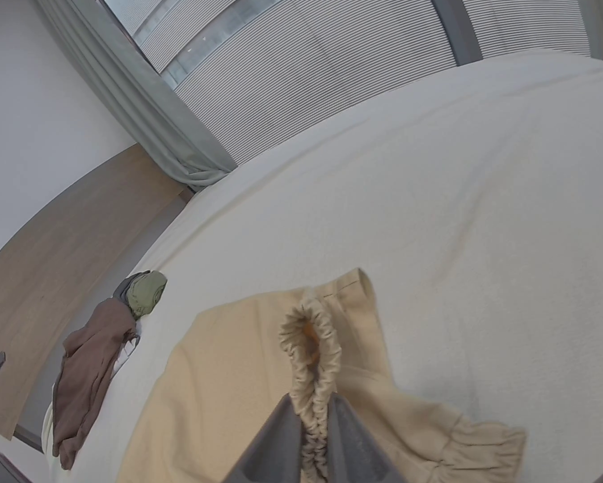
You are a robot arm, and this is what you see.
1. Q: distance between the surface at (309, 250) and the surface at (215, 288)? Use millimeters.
154 mm
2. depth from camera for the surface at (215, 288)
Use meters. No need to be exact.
Close to 0.31 m.
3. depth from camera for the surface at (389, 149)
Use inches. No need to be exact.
Close to 14 in.
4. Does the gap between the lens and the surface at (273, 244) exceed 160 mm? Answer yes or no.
yes
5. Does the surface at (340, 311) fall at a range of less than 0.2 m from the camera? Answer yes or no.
yes
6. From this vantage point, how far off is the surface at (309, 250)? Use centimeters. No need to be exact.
The depth is 26 cm.
